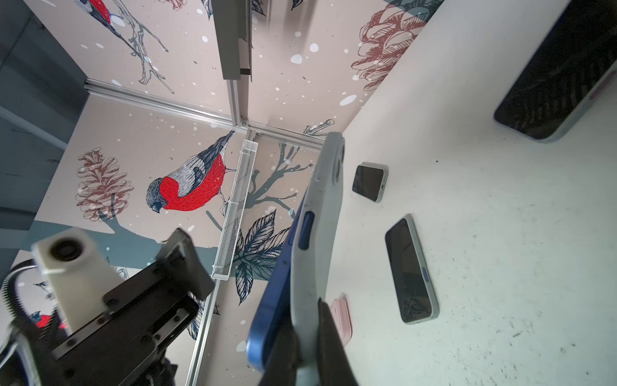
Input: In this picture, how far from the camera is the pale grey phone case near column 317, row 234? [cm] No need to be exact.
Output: 11
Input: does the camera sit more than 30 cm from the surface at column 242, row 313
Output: Yes
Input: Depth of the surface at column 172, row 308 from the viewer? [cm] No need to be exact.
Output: 22
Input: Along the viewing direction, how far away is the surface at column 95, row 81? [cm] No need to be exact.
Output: 78
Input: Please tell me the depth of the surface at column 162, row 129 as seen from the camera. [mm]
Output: 824
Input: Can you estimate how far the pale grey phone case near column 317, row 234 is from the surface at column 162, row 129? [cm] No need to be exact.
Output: 93
